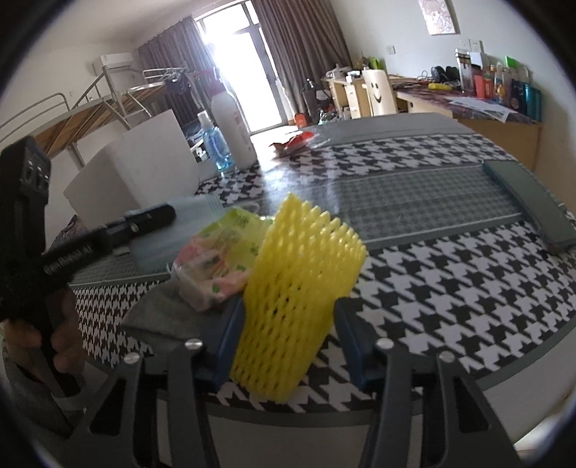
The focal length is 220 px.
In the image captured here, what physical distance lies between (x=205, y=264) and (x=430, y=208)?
0.20m

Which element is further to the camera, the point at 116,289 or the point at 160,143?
the point at 160,143

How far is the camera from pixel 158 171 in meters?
0.26

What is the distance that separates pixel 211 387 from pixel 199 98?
3828 millimetres

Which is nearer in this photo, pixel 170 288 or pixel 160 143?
pixel 170 288

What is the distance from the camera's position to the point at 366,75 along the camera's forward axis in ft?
2.90

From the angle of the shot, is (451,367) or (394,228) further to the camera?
(394,228)

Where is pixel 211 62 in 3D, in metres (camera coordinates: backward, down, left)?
(-2.518, -2.989, 1.260)

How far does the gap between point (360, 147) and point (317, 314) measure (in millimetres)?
301

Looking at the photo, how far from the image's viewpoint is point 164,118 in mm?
270

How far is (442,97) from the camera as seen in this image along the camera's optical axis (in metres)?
0.53

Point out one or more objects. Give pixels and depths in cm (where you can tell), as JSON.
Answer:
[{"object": "dark flat case", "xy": [533, 202]}, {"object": "grey cloth", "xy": [158, 317], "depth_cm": 12.2}, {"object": "yellow foam net sleeve", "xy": [302, 270]}]

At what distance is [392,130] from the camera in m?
0.34

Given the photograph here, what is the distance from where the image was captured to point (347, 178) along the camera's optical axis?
0.26 metres

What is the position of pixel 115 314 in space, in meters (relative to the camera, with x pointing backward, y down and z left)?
(-0.199, 0.086, 0.214)

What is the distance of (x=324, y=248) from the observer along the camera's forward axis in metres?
0.11

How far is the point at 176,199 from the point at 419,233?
0.20 m

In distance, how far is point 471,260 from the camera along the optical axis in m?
0.13
